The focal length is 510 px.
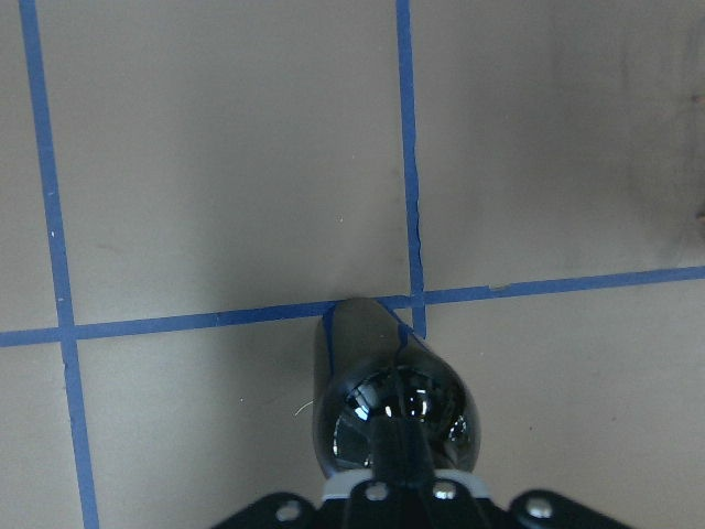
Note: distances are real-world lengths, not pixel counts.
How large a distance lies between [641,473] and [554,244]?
0.203 meters

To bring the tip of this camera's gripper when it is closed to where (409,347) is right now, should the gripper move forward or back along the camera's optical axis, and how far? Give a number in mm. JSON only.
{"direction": "forward", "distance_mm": 58}

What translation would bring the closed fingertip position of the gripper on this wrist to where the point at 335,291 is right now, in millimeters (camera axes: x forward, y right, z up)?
(204, -27, 38)

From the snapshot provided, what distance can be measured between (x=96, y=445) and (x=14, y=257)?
0.139 metres

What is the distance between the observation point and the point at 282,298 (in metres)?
0.359

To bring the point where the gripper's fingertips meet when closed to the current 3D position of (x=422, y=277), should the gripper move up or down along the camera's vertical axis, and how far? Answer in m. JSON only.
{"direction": "up", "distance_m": 0.049}

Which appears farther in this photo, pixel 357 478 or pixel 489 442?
pixel 489 442

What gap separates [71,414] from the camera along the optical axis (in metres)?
0.348

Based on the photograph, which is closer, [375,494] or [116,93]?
[375,494]

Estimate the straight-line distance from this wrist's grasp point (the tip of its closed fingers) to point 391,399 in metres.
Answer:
0.026

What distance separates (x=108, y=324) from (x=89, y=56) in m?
0.177

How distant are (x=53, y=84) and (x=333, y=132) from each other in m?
0.183

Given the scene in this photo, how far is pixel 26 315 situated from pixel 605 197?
1.373ft

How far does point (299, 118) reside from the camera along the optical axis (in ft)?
1.149

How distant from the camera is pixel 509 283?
0.380 metres

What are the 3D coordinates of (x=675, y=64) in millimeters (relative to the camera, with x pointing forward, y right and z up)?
(383, 240, 150)

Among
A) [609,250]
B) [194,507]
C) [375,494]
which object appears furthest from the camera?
[609,250]

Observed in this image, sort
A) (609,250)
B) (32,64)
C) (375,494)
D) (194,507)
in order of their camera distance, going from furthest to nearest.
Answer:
(609,250), (194,507), (32,64), (375,494)

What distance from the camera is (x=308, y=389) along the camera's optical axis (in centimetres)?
36.7

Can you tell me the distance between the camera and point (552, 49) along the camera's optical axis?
369 mm

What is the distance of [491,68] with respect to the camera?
1.197ft

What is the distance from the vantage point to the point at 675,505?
1.363ft

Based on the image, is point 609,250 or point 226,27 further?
point 609,250

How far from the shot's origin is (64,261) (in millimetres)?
339

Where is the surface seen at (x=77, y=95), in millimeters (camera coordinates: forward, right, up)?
(331, -182, 110)

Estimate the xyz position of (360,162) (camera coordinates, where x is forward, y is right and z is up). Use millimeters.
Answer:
(358, 2, 71)
